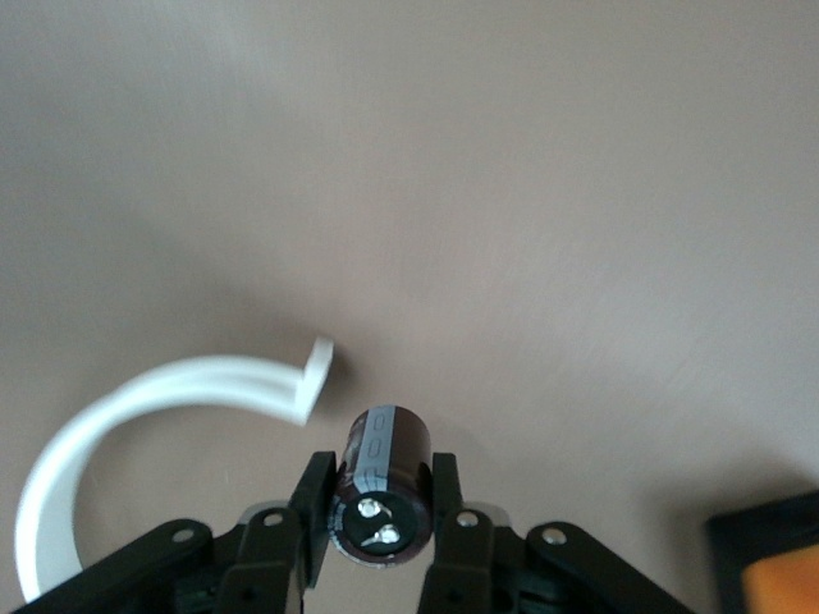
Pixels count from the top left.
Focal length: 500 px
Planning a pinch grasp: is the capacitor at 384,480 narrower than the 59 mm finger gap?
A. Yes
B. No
A

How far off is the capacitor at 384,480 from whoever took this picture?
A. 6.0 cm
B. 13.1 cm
B

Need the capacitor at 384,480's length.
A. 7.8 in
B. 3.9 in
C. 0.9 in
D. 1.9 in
D

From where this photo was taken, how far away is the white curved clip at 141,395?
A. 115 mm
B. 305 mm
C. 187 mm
C

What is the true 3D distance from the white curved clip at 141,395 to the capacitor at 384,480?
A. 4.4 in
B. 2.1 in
A

